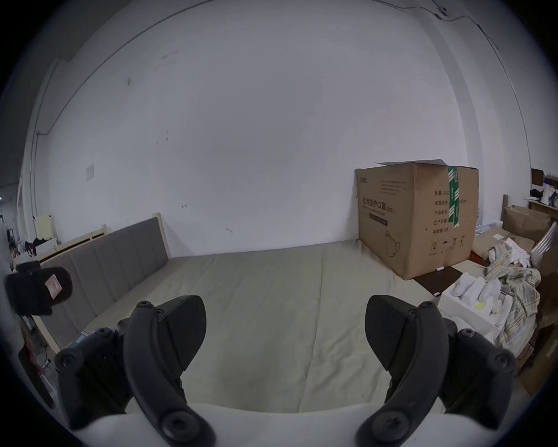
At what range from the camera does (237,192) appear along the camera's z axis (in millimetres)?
1148

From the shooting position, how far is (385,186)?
0.735 meters

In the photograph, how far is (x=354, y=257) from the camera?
0.910 metres

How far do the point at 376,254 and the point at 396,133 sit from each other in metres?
0.909

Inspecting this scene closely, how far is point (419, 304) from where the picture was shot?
0.443m

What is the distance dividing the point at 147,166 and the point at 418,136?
220.6 centimetres

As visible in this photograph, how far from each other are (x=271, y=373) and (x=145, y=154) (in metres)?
1.627

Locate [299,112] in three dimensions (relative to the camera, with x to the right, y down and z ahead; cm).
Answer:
(13.2, -73.9, 100.2)

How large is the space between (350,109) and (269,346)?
1.384 m

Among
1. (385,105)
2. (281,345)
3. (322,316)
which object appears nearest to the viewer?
(281,345)

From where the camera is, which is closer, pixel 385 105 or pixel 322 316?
pixel 322 316

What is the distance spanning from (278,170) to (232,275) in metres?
0.710

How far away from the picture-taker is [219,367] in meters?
0.353

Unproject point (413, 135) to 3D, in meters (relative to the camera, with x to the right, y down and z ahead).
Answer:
(1.053, -0.691, 0.966)

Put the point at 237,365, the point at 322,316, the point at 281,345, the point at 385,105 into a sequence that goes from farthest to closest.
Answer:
the point at 385,105 > the point at 322,316 > the point at 281,345 > the point at 237,365

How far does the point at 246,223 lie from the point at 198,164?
1.808ft

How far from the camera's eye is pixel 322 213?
3.812 ft

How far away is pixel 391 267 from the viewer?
2.381 feet

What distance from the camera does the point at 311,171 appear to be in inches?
43.31

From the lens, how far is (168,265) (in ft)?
3.617

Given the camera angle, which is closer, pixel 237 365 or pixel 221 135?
pixel 237 365

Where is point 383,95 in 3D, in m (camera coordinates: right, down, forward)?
(0.785, -0.968, 0.911)
